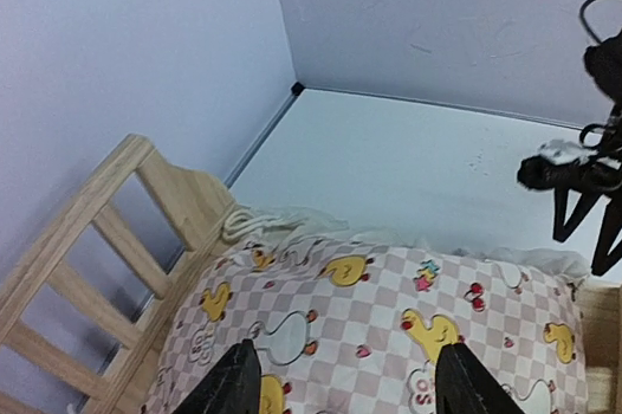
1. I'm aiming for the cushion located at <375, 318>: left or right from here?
That's right.
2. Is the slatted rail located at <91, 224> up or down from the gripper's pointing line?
The gripper should go down.
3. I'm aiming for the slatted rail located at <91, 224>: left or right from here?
That's left.
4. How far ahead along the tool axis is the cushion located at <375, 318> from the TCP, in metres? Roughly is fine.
I'd say 0.13 metres.
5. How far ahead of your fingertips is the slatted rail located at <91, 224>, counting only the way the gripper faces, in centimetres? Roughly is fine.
Estimated 20 centimetres.
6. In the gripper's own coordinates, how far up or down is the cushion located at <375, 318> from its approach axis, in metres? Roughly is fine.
Go 0.13 metres down.
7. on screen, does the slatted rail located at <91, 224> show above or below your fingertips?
In the camera image, the slatted rail located at <91, 224> is above the fingertips.
